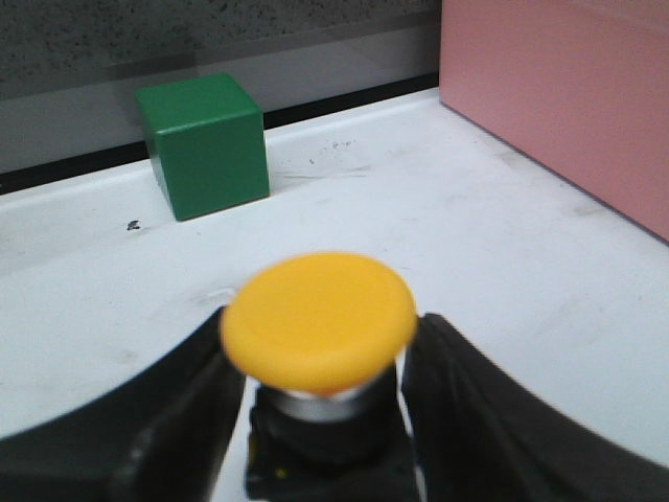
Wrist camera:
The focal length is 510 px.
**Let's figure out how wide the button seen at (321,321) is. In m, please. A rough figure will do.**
My estimate is 0.04 m.

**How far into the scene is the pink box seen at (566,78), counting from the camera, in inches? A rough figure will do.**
Around 10 in.

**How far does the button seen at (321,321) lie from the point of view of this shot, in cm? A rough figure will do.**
That's 9 cm.

